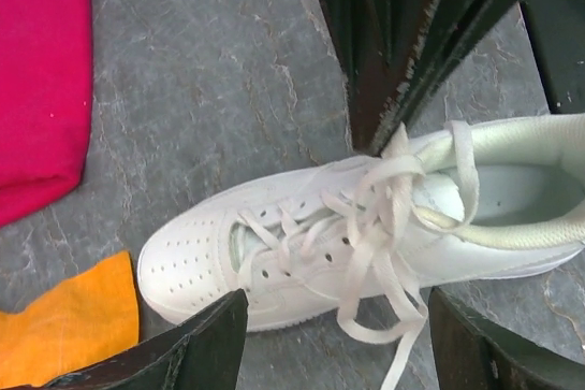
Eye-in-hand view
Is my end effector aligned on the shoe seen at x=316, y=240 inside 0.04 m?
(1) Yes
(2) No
1
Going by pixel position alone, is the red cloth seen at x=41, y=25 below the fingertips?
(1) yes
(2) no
2
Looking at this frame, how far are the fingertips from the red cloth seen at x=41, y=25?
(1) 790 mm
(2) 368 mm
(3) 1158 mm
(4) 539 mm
2
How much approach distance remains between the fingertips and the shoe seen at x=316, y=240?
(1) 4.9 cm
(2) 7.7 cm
1
